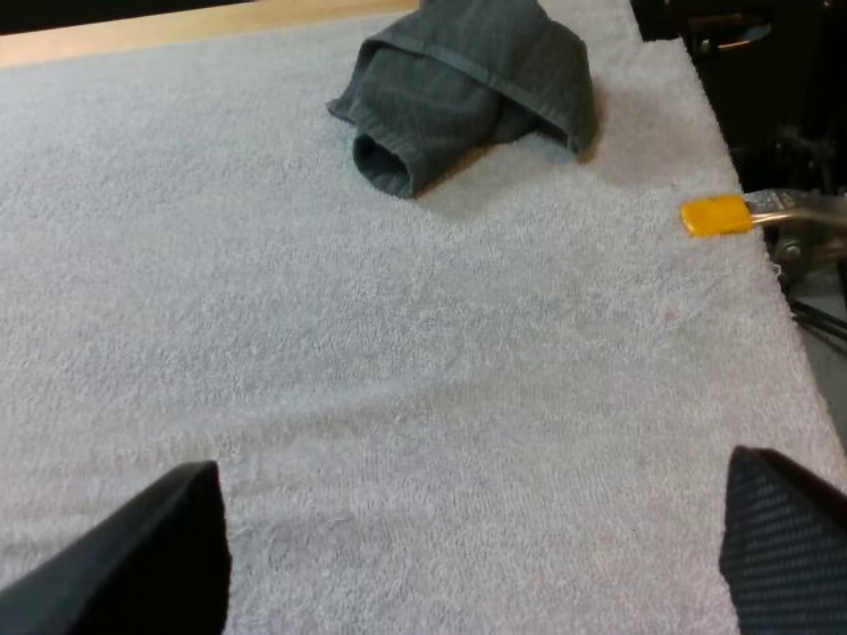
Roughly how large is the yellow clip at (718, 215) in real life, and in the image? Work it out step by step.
Actual size ~ 3.6 cm
Opposite edges: (682, 219), (749, 212)
Apparent size = sqrt((749 - 682)**2 + (219 - 212)**2) = 67 px
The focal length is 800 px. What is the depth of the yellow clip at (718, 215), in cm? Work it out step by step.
Depth = focal length * actual size / apparent size = 800 * 3.6 / 67 = 43.0 cm
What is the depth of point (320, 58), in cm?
62.2
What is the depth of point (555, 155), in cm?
51.3
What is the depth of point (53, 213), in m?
0.54
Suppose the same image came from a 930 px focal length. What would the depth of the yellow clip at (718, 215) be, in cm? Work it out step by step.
Depth = focal length * actual size / apparent size = 930 * 3.6 / 67 = 50.0 cm
